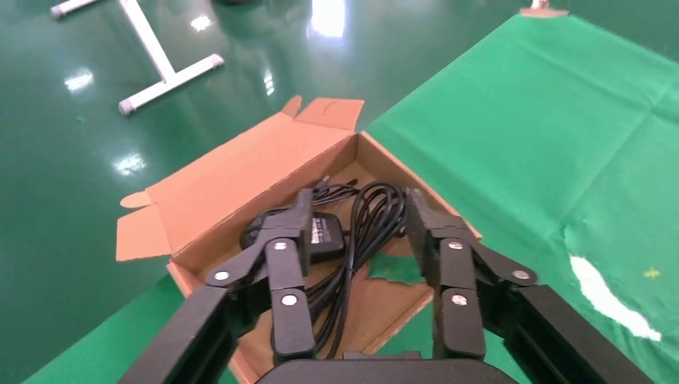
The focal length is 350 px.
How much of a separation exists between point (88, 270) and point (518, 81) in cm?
61.1

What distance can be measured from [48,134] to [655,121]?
86.2cm

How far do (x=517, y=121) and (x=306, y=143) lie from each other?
11.22 inches

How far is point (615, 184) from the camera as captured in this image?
1.358 ft

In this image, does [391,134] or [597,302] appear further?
[391,134]

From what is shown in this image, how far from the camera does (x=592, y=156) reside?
43.4cm

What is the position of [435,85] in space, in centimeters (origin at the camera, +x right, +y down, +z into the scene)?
(13.7, -16.1, 50.3)

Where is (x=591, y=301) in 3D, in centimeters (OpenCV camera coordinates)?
(25.4, 10.7, 35.0)

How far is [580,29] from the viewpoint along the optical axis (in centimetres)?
55.1

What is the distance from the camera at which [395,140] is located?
455mm

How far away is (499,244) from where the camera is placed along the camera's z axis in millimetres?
382

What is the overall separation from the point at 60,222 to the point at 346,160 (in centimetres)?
36.3

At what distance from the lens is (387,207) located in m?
0.367

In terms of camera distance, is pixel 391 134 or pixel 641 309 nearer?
pixel 641 309

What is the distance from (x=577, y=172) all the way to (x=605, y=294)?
15.0 cm

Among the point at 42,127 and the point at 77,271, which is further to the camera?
the point at 42,127

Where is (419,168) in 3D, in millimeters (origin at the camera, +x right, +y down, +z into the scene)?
(99, -35, 434)

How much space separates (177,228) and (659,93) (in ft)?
2.167

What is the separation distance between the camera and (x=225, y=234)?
37.1 centimetres

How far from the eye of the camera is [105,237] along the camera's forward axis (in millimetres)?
423

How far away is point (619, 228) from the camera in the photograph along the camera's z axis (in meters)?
0.387
